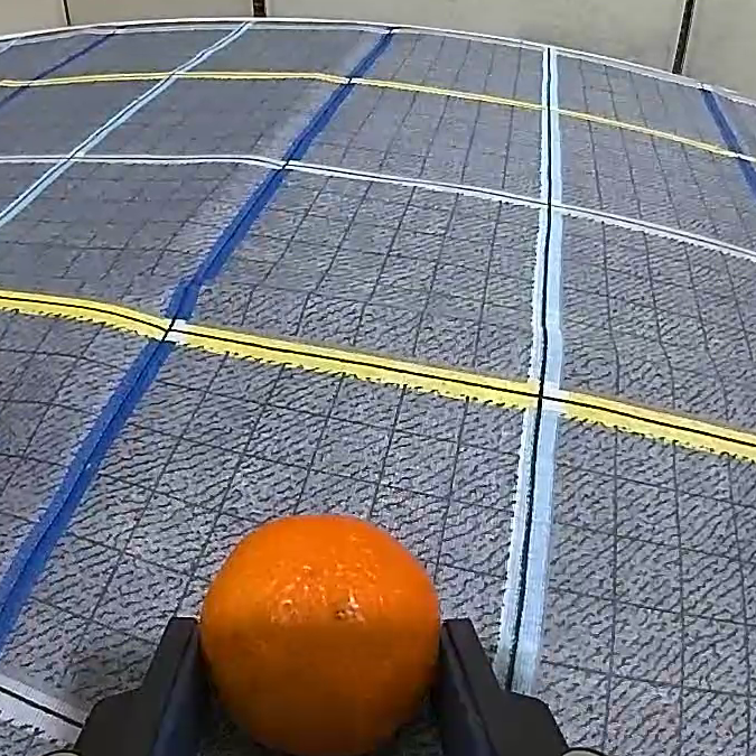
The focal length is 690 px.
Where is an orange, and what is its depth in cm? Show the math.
Position in the image: (318, 632)
Edges: (199, 637), (437, 637)
Apparent size = 437 - 199 = 238 px
Physical size ~ 3.7 cm
Depth = focal length * physical size / apparent size = 690 * 3.7 / 238 = 10.7 cm
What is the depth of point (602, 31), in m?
0.604
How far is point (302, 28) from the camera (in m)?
0.399
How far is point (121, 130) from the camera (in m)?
0.293
